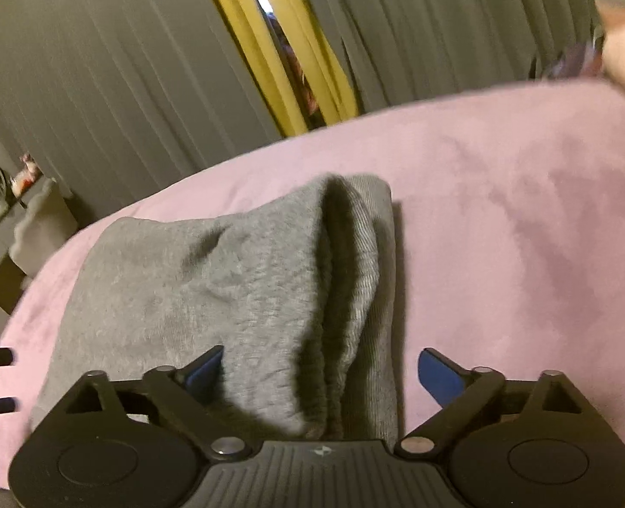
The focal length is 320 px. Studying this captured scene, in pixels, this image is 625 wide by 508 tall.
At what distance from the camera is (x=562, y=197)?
19.7cm

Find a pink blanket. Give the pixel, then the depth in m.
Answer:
(534, 243), 0.185 m

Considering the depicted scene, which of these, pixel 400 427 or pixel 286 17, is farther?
pixel 286 17

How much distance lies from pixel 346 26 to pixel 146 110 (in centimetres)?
84.3

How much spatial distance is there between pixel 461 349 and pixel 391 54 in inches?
40.90

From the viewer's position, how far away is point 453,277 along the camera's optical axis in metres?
0.200

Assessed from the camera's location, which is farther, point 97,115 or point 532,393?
point 97,115

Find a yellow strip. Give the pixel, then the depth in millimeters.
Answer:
(276,58), 921 millimeters

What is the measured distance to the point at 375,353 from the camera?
0.470ft

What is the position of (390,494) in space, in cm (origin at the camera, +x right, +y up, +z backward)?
(1.3, -4.0, -4.1)

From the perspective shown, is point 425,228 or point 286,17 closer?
point 425,228

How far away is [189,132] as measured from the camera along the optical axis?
1174 millimetres

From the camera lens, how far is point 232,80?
1016mm

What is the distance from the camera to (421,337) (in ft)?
0.588

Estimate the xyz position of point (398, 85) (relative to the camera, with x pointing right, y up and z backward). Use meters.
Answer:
(0.284, 0.580, -0.963)

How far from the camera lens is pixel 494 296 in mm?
175

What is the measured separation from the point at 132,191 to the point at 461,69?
150.5cm

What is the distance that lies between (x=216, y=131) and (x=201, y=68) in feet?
0.880

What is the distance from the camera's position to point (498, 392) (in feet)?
0.234
